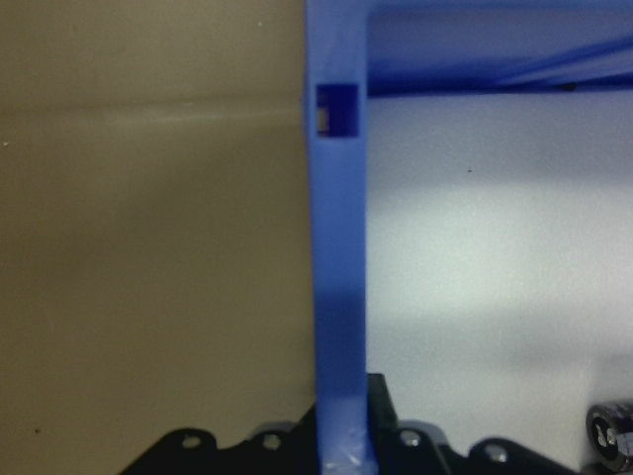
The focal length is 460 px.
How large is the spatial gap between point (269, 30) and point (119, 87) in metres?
0.078

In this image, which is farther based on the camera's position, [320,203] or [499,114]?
[499,114]

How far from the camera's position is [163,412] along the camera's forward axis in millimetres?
253

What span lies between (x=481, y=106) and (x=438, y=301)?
98 millimetres

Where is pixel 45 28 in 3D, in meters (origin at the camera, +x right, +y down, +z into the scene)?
(-0.131, -0.099, 0.216)

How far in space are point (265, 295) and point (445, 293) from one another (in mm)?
94

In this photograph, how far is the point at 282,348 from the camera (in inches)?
9.76

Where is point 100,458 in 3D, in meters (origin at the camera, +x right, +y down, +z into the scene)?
(-0.125, 0.126, 0.258)

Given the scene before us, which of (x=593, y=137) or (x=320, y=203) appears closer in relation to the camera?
(x=320, y=203)

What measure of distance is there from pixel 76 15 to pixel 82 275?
12.7cm

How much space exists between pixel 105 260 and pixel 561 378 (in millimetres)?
246

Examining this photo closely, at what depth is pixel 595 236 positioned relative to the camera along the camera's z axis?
23.1cm

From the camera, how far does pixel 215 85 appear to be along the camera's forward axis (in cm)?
22.4

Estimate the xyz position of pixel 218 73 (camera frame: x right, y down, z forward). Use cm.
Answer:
(-5.0, -7.9, 22.3)

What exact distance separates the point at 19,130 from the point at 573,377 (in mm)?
309

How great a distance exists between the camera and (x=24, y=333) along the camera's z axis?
243mm

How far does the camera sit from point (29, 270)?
0.777 ft

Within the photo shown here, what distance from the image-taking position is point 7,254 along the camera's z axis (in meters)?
0.235

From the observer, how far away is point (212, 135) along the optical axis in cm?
22.8

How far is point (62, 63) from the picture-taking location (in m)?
0.220

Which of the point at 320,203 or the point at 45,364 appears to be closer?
the point at 320,203
